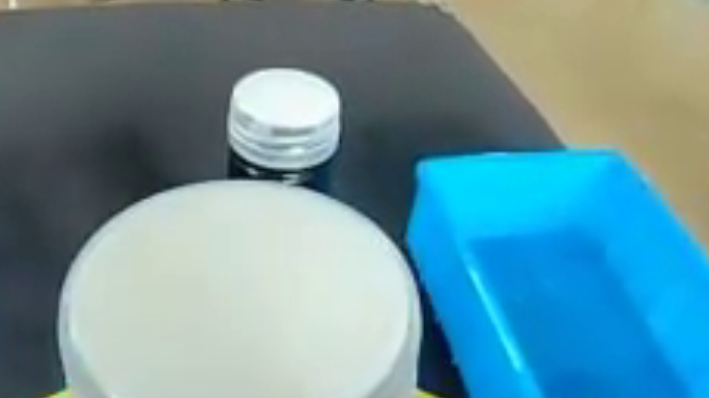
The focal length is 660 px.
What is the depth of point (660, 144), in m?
1.992
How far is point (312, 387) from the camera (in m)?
0.061
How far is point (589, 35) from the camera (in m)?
2.661
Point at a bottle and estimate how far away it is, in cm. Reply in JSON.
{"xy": [284, 129], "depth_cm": 22.2}
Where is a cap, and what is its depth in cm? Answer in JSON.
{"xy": [234, 315], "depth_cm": 6.5}
